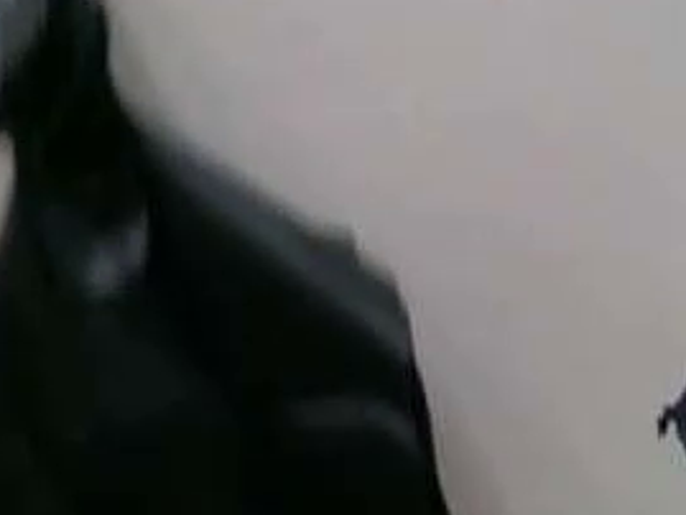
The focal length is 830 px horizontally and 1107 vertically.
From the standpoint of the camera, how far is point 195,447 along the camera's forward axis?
1.267 ft

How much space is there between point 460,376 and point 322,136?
0.11 metres

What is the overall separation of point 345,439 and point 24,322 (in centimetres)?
16.0

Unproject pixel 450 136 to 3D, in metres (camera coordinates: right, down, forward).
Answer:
(0.046, -0.039, 0.383)

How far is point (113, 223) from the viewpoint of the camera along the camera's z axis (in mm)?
379

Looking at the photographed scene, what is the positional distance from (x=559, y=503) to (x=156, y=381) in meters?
0.20

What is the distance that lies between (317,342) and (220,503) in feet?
0.30

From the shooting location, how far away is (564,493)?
40.0 centimetres

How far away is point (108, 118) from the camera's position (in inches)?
14.50

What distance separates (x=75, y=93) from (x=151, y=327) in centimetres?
8.8

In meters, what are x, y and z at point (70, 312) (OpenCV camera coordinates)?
(-0.130, 0.019, 0.382)

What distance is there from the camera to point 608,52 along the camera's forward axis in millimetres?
371

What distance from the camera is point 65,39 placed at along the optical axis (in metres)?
0.34

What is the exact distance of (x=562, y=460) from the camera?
1.304ft

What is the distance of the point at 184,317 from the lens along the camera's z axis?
0.38m

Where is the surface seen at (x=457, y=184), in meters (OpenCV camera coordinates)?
(0.050, -0.023, 0.385)

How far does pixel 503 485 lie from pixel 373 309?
0.388 ft

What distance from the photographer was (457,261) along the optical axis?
1.281ft
